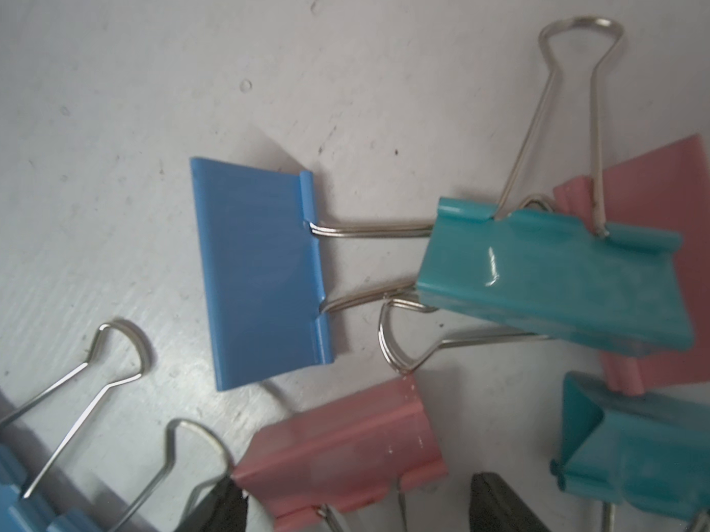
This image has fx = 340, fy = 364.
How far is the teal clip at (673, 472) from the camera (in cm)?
7.9
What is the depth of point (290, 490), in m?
0.086
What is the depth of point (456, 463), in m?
0.095
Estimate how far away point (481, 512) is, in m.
0.082
